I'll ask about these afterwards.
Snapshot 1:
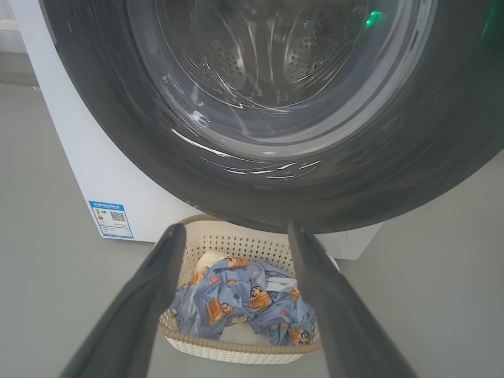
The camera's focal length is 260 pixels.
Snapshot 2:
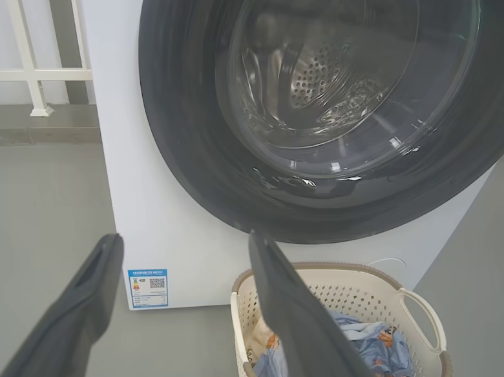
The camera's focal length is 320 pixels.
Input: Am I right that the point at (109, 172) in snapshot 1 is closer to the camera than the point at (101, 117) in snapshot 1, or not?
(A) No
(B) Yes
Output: (A)
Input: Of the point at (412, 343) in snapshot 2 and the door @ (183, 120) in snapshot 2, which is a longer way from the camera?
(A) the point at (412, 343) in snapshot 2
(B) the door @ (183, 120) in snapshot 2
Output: (A)
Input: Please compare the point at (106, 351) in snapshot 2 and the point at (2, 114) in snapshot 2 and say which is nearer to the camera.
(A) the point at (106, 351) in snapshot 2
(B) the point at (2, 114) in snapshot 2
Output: (A)
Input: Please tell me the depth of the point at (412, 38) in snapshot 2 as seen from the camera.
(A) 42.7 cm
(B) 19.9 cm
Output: (A)
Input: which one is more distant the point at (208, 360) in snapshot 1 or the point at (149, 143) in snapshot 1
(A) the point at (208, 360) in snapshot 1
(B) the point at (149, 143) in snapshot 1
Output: (A)
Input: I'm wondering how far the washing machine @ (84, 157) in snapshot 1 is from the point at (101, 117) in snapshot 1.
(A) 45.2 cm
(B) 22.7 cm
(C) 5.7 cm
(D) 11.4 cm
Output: (D)
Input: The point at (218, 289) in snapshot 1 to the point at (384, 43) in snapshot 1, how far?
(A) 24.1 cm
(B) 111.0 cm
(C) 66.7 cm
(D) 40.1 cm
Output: (D)
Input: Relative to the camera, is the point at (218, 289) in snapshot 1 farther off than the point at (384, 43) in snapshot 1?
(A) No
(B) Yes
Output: (B)
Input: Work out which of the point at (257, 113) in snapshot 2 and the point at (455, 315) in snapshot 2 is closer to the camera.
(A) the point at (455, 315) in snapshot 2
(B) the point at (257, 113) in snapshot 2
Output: (B)
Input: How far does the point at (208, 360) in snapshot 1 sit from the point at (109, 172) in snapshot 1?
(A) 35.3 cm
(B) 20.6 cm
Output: (A)
